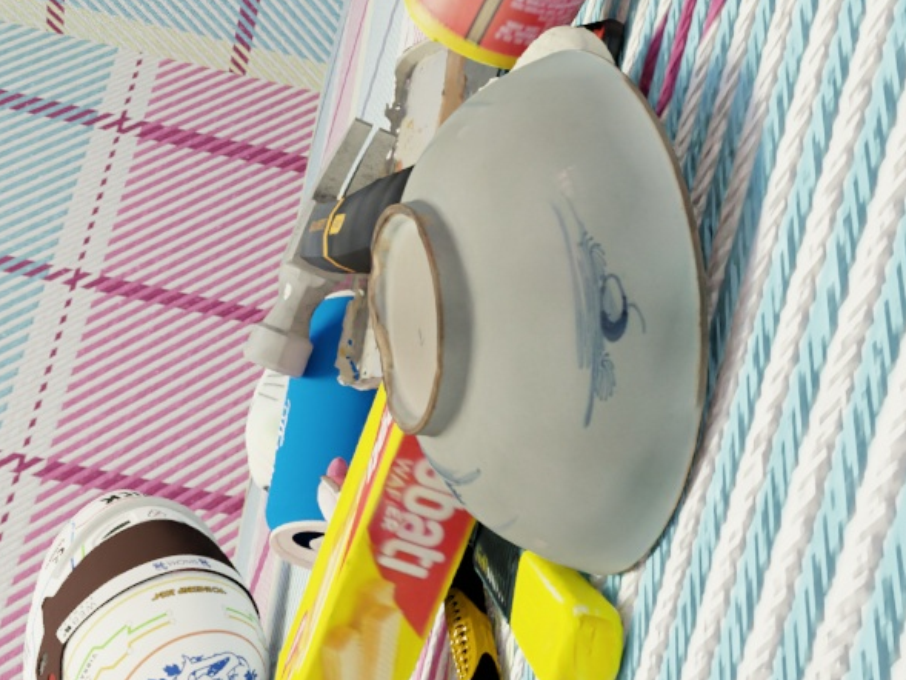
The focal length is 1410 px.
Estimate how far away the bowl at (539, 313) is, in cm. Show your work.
Endpoints: (559, 51), (559, 564)
Real span ≈ 14.7 cm
Span in the image = 564 - 51 = 513 px
Depth = focal length * real span / span in the image = 1410 * 14.7 / 513 = 40.4 cm
